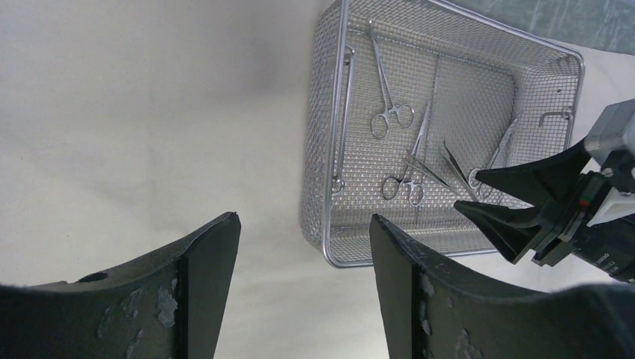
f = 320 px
Which object, the point at [256, 179] or the point at [436, 34], has more distance to the camera?
(A) the point at [256, 179] (B) the point at [436, 34]
(B)
Compute the depth of the point at [234, 26] in camera coordinates.
(A) 28.4 cm (B) 41.0 cm
(A)
The point at [222, 108] is less than 40 cm from camera, true?
(A) No (B) Yes
(B)
Tell me how far into the scene the point at [453, 79] sits, measured from the camera.
(A) 12.9 cm (B) 40.2 cm (C) 22.7 cm
(B)
